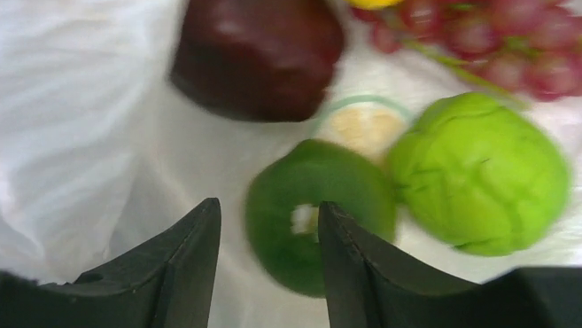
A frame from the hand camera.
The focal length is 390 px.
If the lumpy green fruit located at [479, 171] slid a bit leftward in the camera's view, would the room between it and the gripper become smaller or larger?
smaller
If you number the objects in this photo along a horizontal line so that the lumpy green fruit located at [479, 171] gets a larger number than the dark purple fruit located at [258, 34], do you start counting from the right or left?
left
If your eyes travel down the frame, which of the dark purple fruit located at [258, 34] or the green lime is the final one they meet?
the green lime
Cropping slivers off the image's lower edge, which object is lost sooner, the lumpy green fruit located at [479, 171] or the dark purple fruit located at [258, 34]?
the lumpy green fruit
